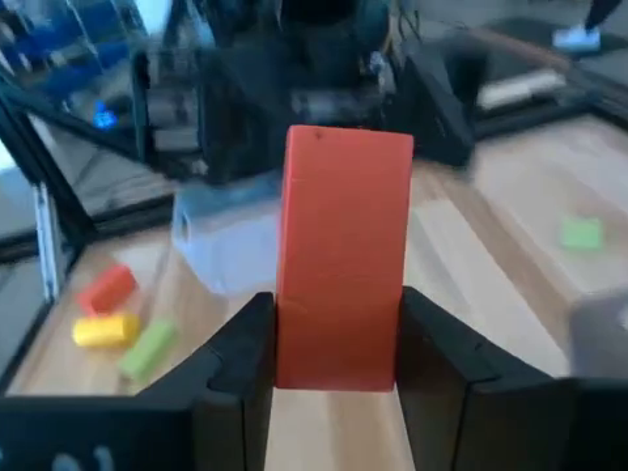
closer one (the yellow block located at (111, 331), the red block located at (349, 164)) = red block
